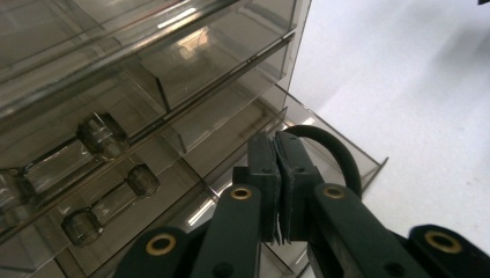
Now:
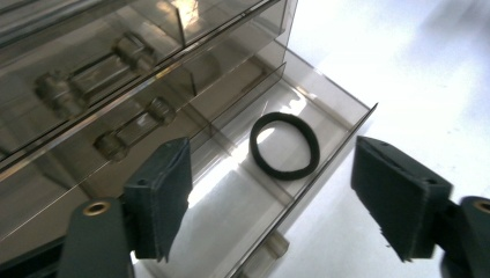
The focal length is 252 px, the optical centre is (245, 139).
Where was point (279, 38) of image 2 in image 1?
[280, 83]
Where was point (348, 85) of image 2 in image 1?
[355, 127]
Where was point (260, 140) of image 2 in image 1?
hidden
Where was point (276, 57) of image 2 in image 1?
[277, 101]
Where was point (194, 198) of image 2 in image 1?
hidden
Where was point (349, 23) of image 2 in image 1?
[356, 58]
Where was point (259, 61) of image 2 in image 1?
[260, 103]
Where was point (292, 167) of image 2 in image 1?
hidden
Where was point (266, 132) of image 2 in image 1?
hidden
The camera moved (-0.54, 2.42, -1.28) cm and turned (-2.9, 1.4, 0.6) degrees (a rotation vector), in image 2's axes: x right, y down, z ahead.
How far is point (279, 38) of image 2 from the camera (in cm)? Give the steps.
Same point in image 1: (280, 83)
Lens distortion: small
Without the rotation = (280, 83) rotated by (2.9, -1.4, -0.6) degrees = (273, 69)
Parallax in y = 69 − 38 = 31 px
Pixels from centre = 69 − 139 = -70 px
Depth = (focal length × move down − pixels from centre × move ahead) / parallax = (252 × 2.42 − (-70) × (-1.28)) / 31 = (609.84 − 89.6) / 31 = 520.24 / 31 = 16.8 cm
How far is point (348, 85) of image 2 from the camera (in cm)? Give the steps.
Same point in image 1: (355, 127)
Lens distortion: small
Without the rotation = (355, 127) rotated by (2.9, -1.4, -0.6) degrees = (348, 113)
Parallax in y = 113 − 85 = 28 px
Pixels from centre = 113 − 139 = -26 px
Depth = (focal length × move down − pixels from centre × move ahead) / parallax = (252 × 2.42 − (-26) × (-1.28)) / 28 = (609.84 − 33.28) / 28 = 576.56 / 28 = 20.6 cm
